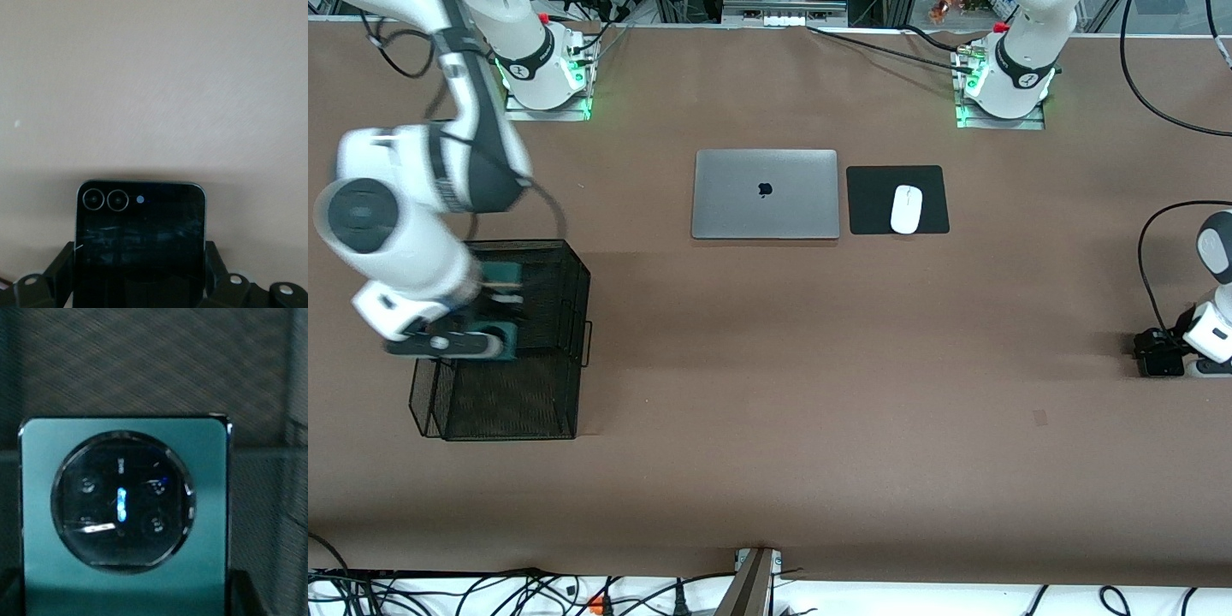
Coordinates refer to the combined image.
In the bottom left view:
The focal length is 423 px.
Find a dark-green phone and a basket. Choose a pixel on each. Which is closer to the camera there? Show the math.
Dark-green phone: at (123, 552), depth ~ 13.6 cm
Basket: at (165, 367), depth ~ 36.8 cm
Depths: 13.6 < 36.8
Closer: dark-green phone
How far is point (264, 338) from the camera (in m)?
0.375
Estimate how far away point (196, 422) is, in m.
0.136
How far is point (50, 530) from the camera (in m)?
0.140
